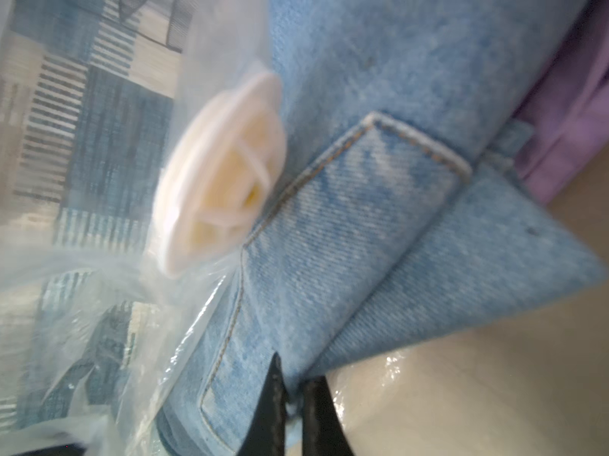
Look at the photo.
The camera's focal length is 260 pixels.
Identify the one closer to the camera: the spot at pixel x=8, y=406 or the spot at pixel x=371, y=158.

The spot at pixel x=371, y=158

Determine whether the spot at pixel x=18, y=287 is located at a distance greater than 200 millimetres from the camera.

Yes

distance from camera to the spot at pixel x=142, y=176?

About 512 millimetres

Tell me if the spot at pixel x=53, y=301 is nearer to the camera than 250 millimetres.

No

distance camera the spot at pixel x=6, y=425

About 415 millimetres

